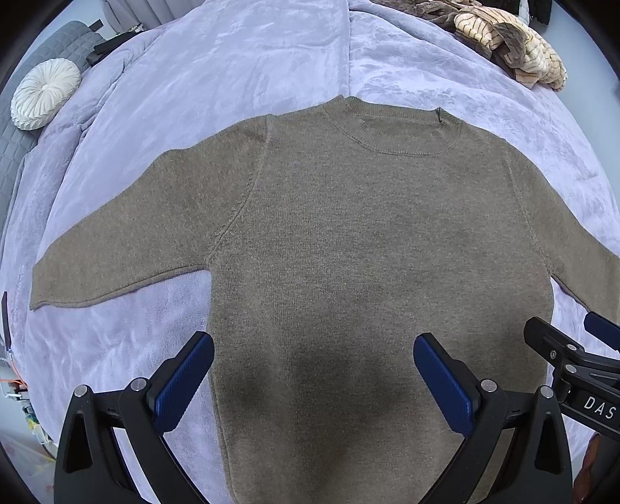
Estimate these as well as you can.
Estimate the camera's range to the lavender blanket at (232, 78). Give it in centimetres. Return JSON.
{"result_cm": 27.4}
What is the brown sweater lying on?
The sweater is lying on a pale lavender blanket.
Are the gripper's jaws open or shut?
Open
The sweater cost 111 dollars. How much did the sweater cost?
111 dollars
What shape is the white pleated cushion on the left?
The cushion is round.
